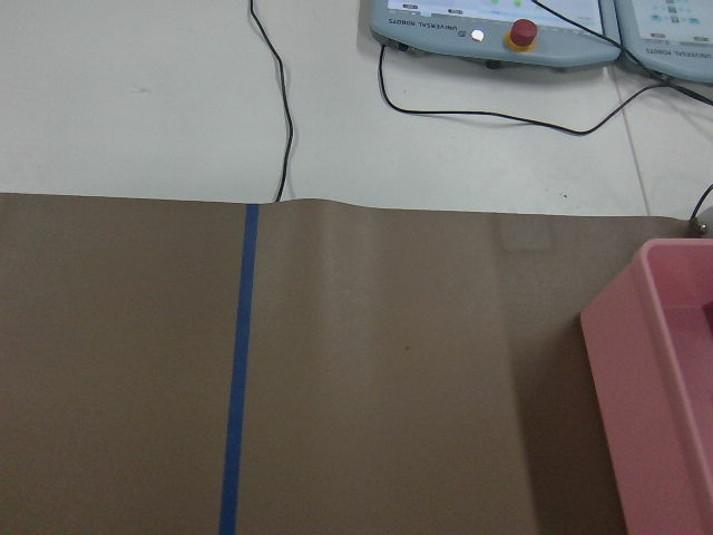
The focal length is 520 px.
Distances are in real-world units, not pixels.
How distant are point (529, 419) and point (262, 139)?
1.286 ft

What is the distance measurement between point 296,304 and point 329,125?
0.890 ft

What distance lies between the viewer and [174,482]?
0.333 metres

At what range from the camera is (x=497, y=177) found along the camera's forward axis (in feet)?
1.862

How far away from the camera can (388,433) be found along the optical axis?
1.158 feet

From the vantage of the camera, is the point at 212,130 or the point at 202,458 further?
the point at 212,130

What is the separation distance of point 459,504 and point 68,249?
33.4cm

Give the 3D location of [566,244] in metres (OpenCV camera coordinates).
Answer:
(0.168, -0.021, 0.415)

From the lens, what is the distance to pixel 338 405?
358mm

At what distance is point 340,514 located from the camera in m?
0.332

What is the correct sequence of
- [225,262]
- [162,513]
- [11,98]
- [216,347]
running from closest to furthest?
1. [162,513]
2. [216,347]
3. [225,262]
4. [11,98]

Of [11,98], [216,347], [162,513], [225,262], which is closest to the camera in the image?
[162,513]

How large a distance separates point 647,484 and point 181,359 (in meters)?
0.307

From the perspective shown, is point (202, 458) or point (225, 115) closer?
point (202, 458)

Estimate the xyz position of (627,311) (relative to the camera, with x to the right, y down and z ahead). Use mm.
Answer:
(166, 25, 317)

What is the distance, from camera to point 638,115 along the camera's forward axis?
614 mm

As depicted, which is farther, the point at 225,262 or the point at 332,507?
the point at 225,262

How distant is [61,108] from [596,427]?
0.602 metres

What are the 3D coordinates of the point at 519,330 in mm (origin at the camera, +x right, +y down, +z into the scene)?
(121, 45, 385)

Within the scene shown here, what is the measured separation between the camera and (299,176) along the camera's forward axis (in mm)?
552

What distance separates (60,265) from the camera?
0.384 meters

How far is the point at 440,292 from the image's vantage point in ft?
1.294

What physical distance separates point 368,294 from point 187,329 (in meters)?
0.133
